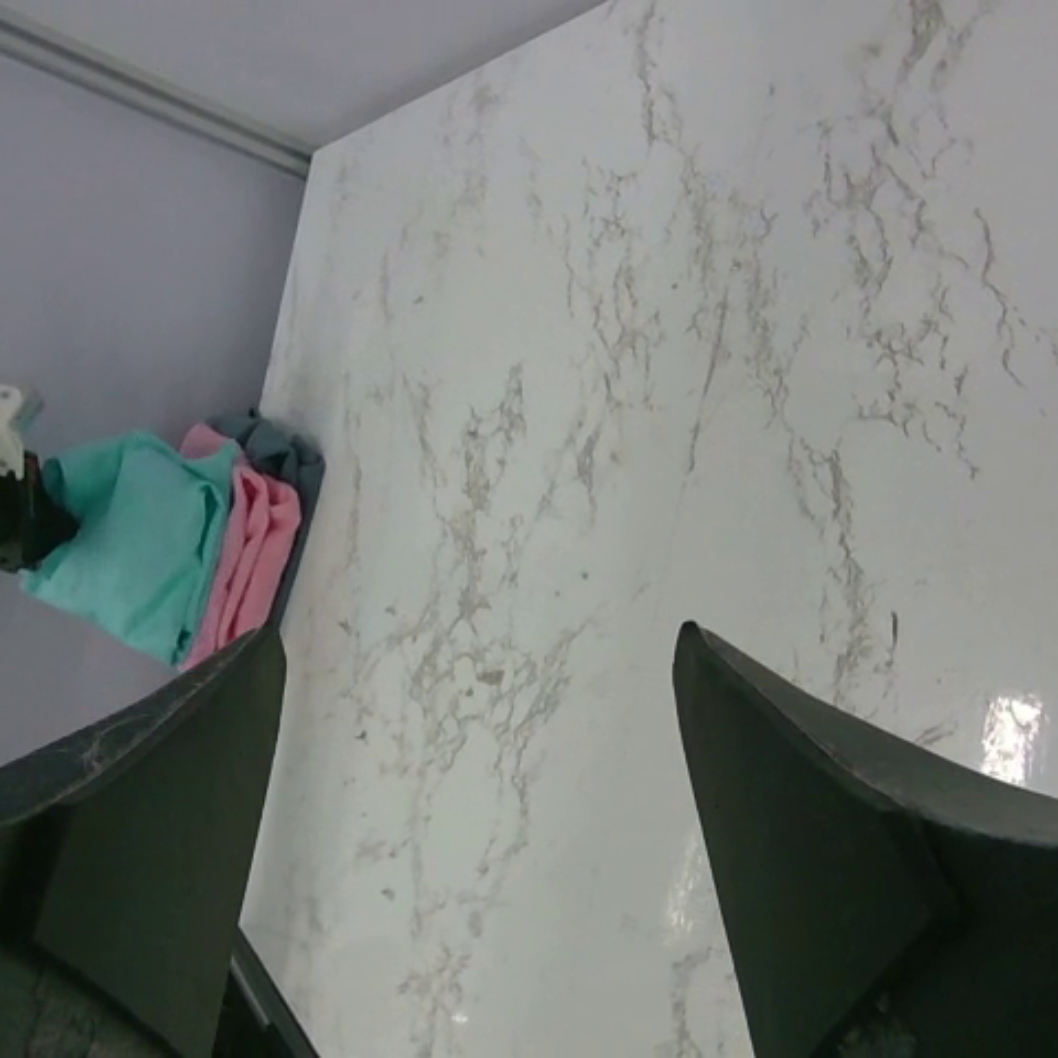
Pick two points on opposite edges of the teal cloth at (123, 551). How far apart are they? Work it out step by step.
Actual span ≈ 17.2 cm
Edges: (108, 631), (147, 435)
Span in the image = √((147 − 108)² + (631 − 435)²) = 200 px
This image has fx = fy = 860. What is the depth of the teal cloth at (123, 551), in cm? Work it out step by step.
Distance = focal length × actual span ÷ span in the image = 860 × 17.2 ÷ 200 = 74.0 cm
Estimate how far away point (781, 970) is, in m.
0.099
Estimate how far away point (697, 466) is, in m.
0.395
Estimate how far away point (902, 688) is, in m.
0.303
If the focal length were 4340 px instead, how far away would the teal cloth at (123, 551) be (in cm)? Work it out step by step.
Distance = focal length × actual span ÷ span in the image = 4340 × 17.2 ÷ 200 = 373.2 cm
